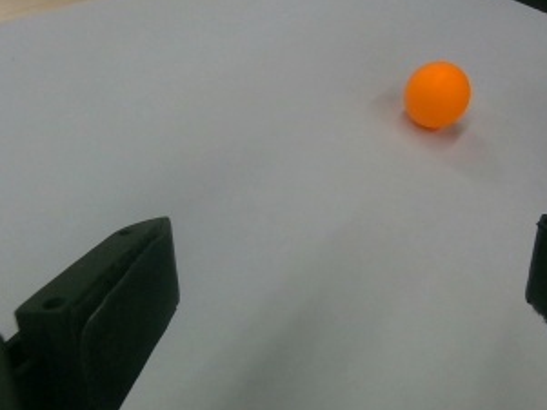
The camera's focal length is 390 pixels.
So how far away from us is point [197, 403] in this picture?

That's 14.4 cm.

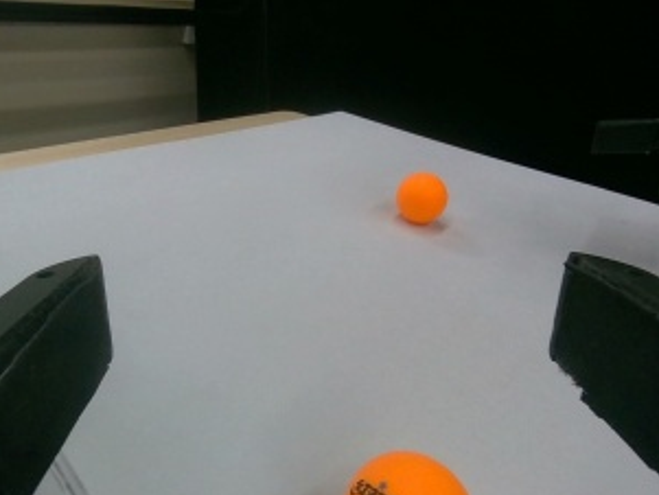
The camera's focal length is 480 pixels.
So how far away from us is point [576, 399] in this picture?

That's 24.2 cm.

